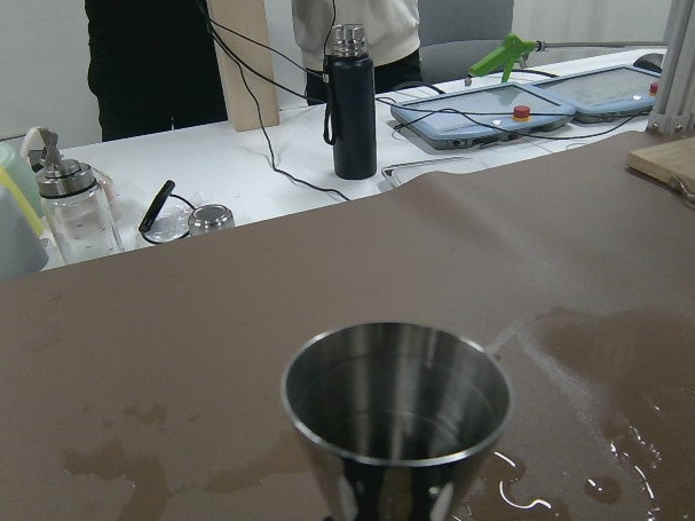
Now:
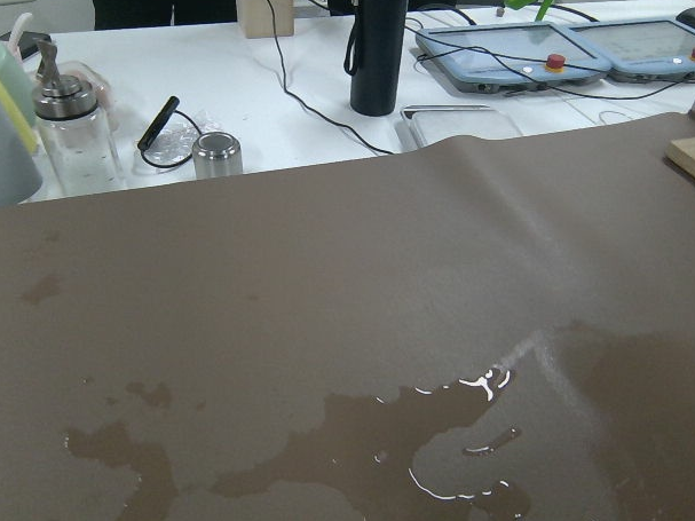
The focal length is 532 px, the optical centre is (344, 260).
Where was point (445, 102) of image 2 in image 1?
[423, 159]
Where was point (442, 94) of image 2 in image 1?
[420, 154]
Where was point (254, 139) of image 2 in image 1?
[247, 210]
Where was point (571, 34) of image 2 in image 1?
[535, 89]
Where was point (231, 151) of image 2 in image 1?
[224, 219]
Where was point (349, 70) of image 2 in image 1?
[329, 140]
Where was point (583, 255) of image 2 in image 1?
[557, 253]
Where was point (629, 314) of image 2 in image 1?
[607, 296]
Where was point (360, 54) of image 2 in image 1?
[337, 124]
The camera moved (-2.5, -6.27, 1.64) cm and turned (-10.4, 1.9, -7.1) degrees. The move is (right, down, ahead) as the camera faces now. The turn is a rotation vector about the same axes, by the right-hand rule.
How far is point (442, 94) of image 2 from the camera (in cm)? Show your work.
Same point in image 1: (420, 154)
Lens distortion: small
Corrected for the turn = (420, 154) rotated by (10.4, -1.9, 7.1) degrees = (425, 60)
Disparity in y = 60 - 94 = -34 px
Pixels from centre = 60 - 260 = -200 px
Depth = (focal length * move down - pixels from centre * move ahead) / disparity = (532 * (-6.27) - (-200) * 1.64) / (-34) = (-3335.64 - (-328)) / (-34) = -3007.64 / (-34) = 88.5 cm
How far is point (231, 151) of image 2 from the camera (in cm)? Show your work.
Same point in image 1: (224, 219)
Lens distortion: small
Corrected for the turn = (224, 219) rotated by (10.4, -1.9, 7.1) degrees = (213, 102)
Disparity in y = 102 - 151 = -49 px
Pixels from centre = 102 - 260 = -158 px
Depth = (focal length * move down - pixels from centre * move ahead) / disparity = (532 * (-6.27) - (-158) * 1.64) / (-49) = (-3335.64 - (-259.12)) / (-49) = -3076.52 / (-49) = 62.8 cm
